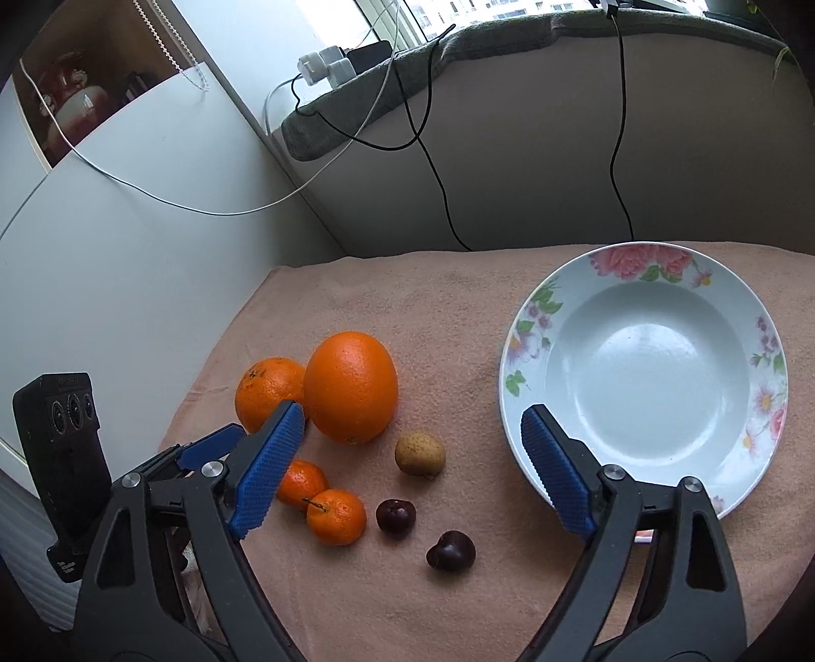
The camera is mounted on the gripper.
Across the image, toward the large smooth orange near <349, 385>, which way does the floral porcelain plate near <649, 350> need to go? Left or right?
A: right B: left
Answer: B: left
I'm curious, is the large smooth orange near <349, 385> narrower than 1.3 inches?
A: Yes B: No
Answer: B: No
